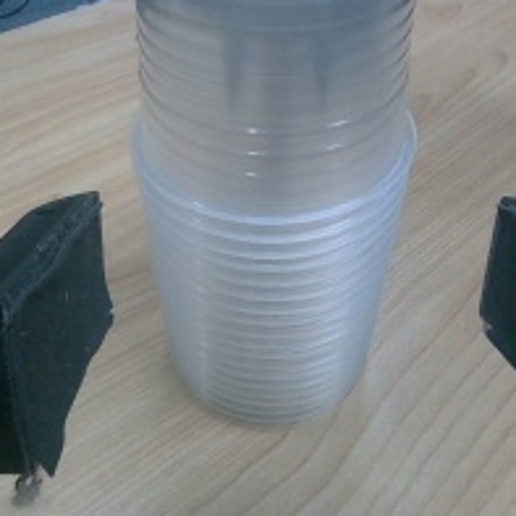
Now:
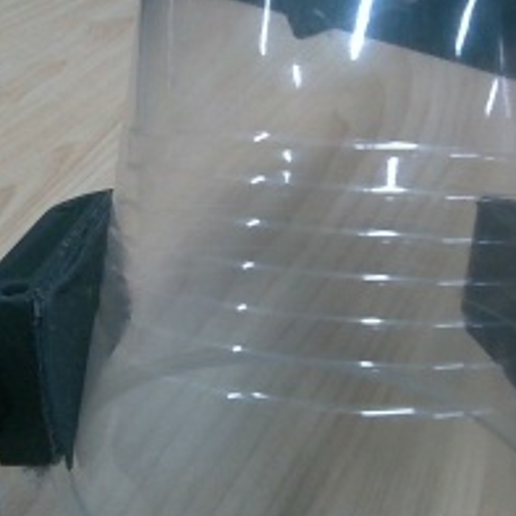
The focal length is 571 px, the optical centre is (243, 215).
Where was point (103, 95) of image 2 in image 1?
[446, 62]
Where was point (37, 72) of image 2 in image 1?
hidden
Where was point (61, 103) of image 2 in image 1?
[412, 64]
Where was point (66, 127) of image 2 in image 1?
[420, 81]
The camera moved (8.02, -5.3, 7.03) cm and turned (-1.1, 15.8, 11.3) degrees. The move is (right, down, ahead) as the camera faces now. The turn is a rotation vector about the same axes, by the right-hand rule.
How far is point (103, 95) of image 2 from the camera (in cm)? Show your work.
In image 1: (446, 62)
Lens distortion: small
Corrected for the turn = (446, 62) rotated by (1.1, -15.8, -11.3) degrees = (249, 38)
Parallax in x = 249 - 103 = 146 px
Pixels from centre = 249 - 243 = 6 px
Depth = (focal length * move right - pixels from centre * move ahead) / parallax = (571 * 8.02 - 6 * 7.03) / 146 = (4579.42 - 42.18) / 146 = 4537.24 / 146 = 31.1 cm
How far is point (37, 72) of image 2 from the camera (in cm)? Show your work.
In image 1: hidden, so can't triangulate
Estimated depth ≈ 32.2 cm
